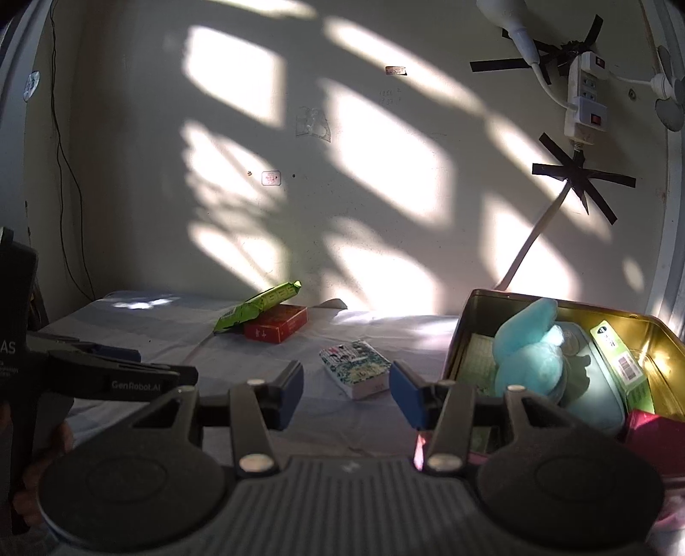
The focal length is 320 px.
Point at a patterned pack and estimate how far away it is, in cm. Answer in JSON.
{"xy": [357, 372], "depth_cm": 30.2}
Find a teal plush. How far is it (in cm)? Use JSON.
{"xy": [528, 350], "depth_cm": 22.2}
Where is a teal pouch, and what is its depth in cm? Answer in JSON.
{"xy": [595, 385], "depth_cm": 22.6}
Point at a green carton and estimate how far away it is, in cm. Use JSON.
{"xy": [620, 364], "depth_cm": 23.5}
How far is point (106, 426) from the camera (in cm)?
22.2
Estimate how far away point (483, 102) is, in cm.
38.2
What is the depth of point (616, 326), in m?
0.33
